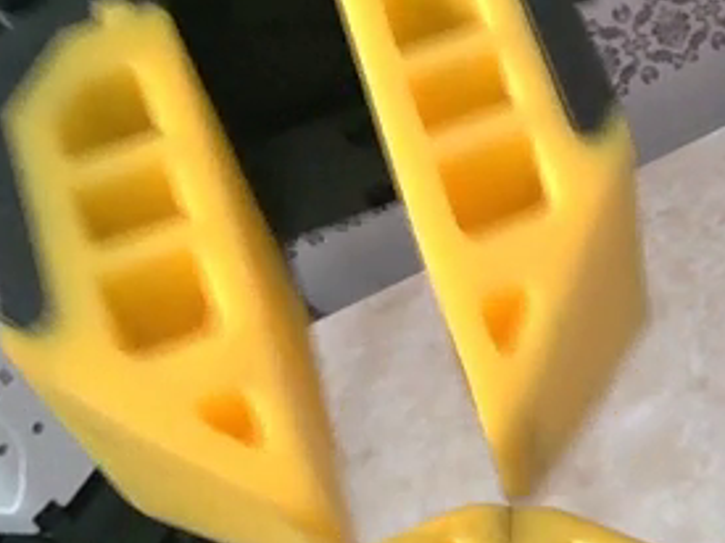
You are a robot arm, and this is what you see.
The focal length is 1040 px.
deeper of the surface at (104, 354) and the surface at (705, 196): surface at (705, 196)
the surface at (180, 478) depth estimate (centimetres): 10.8
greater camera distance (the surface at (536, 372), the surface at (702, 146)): surface at (702, 146)
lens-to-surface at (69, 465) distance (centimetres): 53.1
